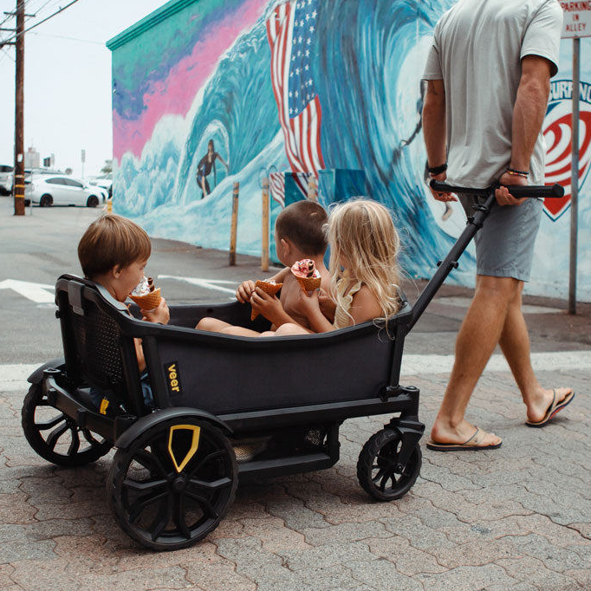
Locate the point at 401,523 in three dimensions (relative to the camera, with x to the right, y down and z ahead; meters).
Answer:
(0.36, 0.76, 2.93)

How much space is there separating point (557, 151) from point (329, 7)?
553cm

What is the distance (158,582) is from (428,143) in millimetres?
2383

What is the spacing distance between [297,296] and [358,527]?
2.88 ft

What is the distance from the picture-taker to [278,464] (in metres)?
2.90

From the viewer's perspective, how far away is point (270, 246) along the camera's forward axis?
548 inches

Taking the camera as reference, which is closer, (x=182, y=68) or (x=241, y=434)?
(x=241, y=434)

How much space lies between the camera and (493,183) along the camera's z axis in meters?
3.69

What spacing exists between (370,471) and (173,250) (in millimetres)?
13256

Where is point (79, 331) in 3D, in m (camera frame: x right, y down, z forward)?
(-0.74, 0.12, 3.06)

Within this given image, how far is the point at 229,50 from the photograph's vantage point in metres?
16.0

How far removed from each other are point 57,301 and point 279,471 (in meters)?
0.99

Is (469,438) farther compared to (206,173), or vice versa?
(206,173)

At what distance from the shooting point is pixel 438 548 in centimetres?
272

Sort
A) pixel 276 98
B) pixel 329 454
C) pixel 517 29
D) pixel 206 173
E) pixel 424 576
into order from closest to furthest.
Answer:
pixel 424 576 < pixel 329 454 < pixel 517 29 < pixel 276 98 < pixel 206 173

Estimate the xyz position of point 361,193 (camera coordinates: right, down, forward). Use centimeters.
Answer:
(90, -138, 1181)

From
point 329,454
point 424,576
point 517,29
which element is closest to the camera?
point 424,576

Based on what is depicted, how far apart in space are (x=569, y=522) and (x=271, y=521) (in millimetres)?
1015

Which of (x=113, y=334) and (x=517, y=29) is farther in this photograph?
(x=517, y=29)

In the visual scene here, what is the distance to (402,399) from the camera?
311cm

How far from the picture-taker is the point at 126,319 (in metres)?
2.54

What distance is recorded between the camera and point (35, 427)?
3.35 m

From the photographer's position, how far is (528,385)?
4120 millimetres
